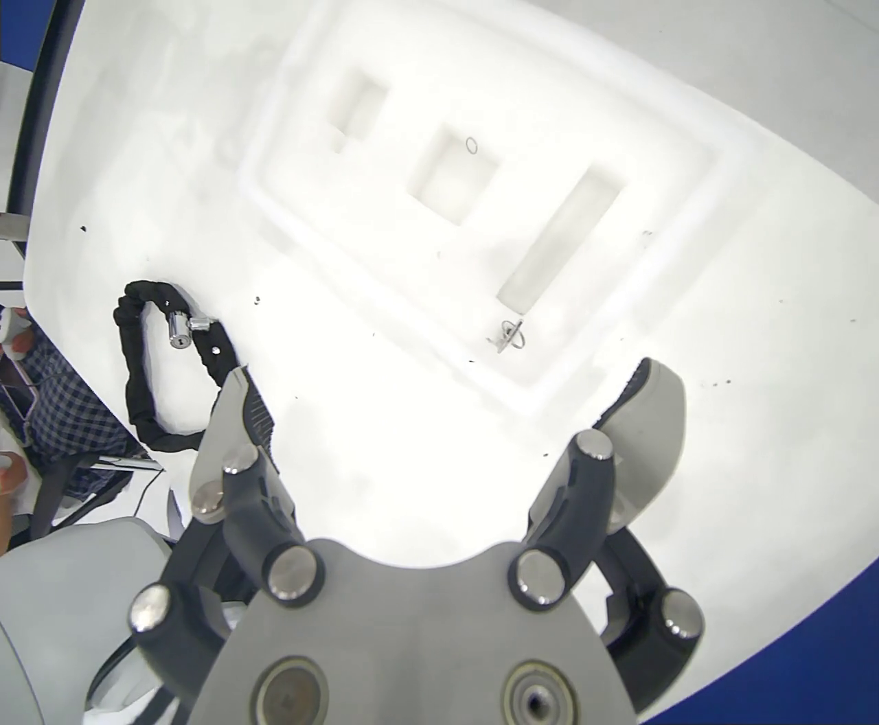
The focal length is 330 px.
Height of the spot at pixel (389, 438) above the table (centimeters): 0.0
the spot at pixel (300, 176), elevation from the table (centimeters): 3.2
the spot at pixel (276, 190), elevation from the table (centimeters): 3.6
